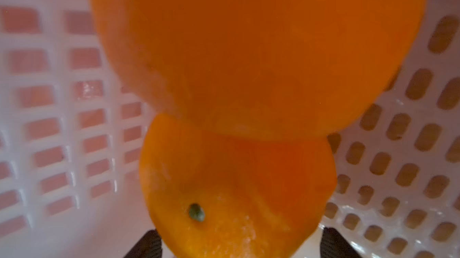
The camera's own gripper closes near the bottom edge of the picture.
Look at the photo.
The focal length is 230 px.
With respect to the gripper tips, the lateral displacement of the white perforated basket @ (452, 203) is 7.8 centimeters to the right.
